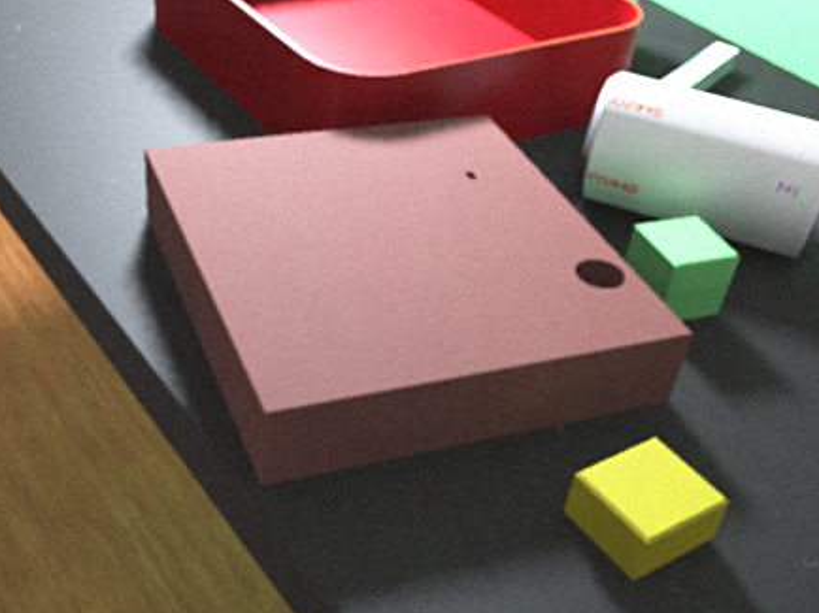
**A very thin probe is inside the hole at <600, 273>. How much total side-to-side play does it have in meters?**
0.022 meters.

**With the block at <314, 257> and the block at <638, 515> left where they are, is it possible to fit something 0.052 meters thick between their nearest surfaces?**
No.

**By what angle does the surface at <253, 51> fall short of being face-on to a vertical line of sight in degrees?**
90°.

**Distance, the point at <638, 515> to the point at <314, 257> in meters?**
0.172 meters.

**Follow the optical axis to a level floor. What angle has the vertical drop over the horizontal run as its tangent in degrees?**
36°.

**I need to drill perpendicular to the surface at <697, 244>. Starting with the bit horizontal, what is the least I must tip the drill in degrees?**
90°.

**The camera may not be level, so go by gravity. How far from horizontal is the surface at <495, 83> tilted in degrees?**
90°.

